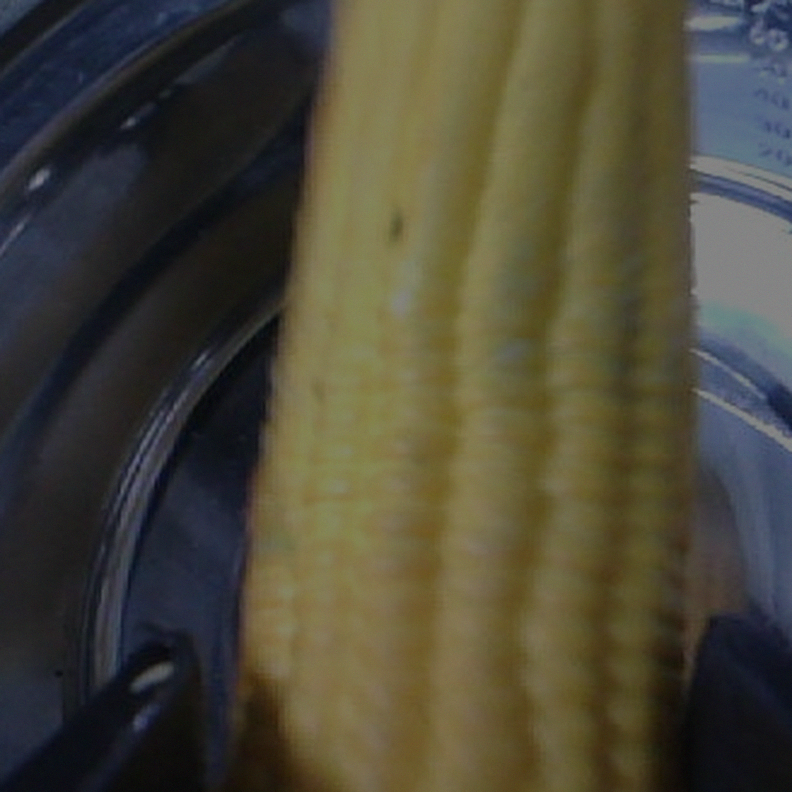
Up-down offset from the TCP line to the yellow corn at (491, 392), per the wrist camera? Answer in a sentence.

That's 33 millimetres up, gripper frame.

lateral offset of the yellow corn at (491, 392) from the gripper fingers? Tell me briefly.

Maybe 4 millimetres right.

